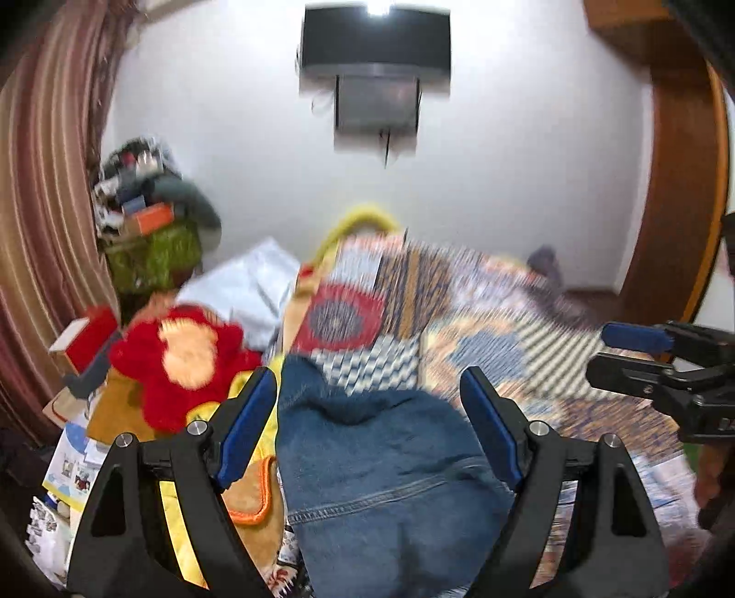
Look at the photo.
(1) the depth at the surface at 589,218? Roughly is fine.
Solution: 147 centimeters
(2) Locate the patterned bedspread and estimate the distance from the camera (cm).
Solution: 542,331, 50 centimeters
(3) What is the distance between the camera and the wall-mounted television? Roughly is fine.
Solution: 104 centimeters
